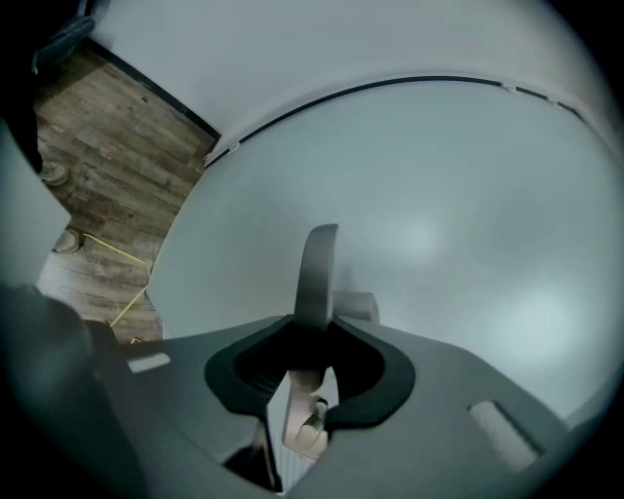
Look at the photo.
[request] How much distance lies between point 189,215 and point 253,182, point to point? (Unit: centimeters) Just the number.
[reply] 53.8
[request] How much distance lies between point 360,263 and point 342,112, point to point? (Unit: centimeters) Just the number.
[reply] 51.9
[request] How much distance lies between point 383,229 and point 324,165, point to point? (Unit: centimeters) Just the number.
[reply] 24.0
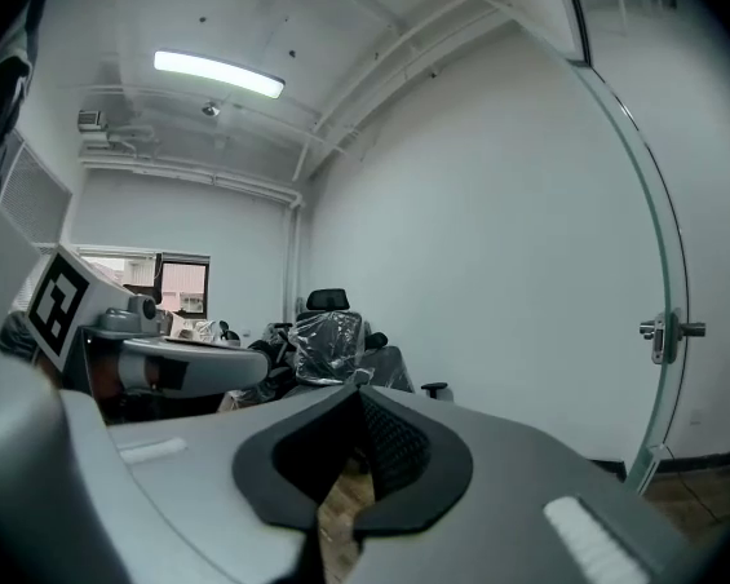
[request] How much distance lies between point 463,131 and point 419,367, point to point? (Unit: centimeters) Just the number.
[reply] 194.1
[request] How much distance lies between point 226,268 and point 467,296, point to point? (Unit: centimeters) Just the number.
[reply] 278.4
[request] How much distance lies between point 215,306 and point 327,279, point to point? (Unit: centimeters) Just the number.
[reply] 154.5
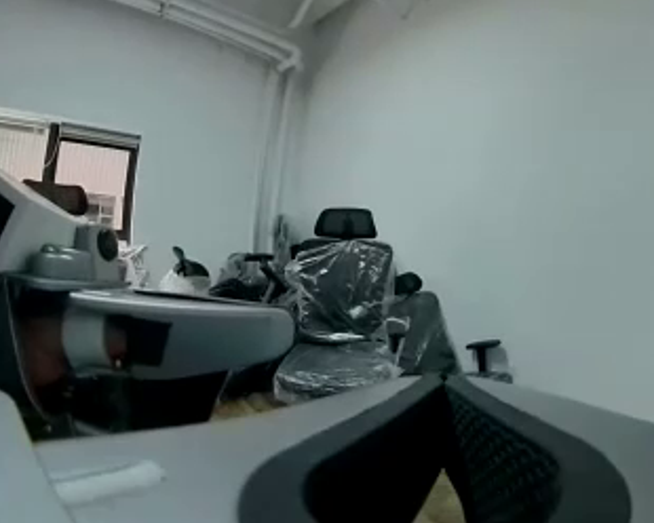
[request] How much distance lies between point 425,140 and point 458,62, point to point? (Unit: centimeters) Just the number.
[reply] 58.0
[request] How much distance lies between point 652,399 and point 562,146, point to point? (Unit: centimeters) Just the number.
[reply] 134.7
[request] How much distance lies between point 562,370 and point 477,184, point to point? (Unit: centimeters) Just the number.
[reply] 112.8
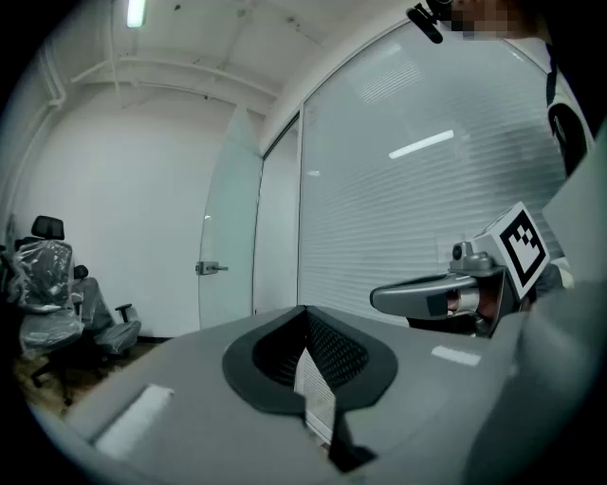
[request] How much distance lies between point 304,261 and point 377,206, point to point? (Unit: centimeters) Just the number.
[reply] 42.6
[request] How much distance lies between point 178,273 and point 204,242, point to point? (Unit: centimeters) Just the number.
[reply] 103.9
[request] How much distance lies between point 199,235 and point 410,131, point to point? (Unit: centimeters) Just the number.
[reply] 184.1
